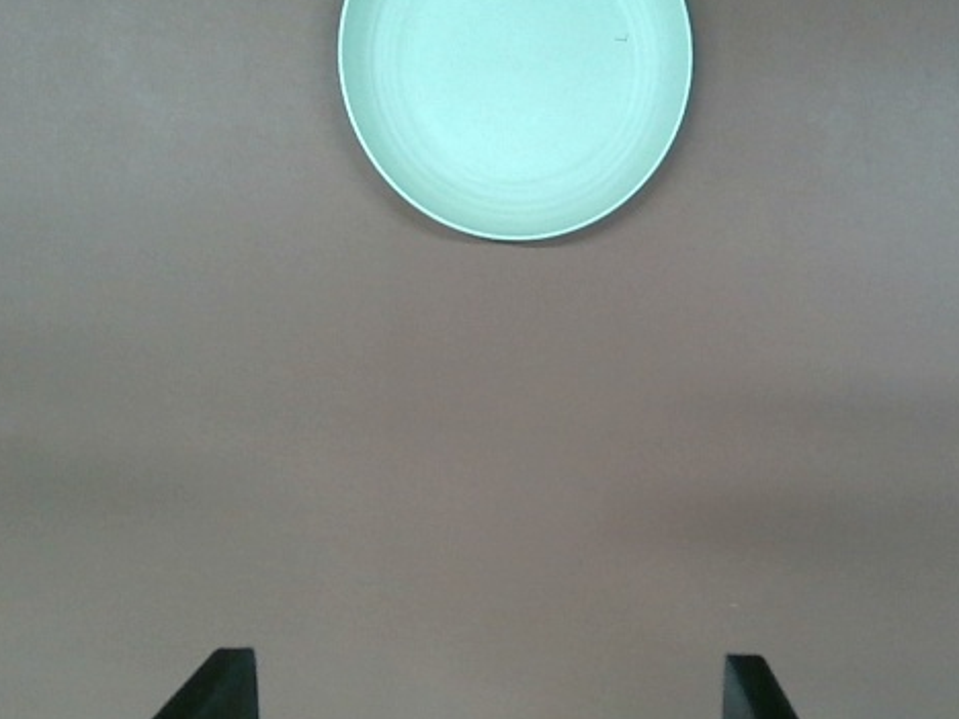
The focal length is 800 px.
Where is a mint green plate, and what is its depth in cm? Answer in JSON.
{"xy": [515, 25], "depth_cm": 51.8}
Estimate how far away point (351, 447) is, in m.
0.581
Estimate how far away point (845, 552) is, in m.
0.600
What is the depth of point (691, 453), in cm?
58.4
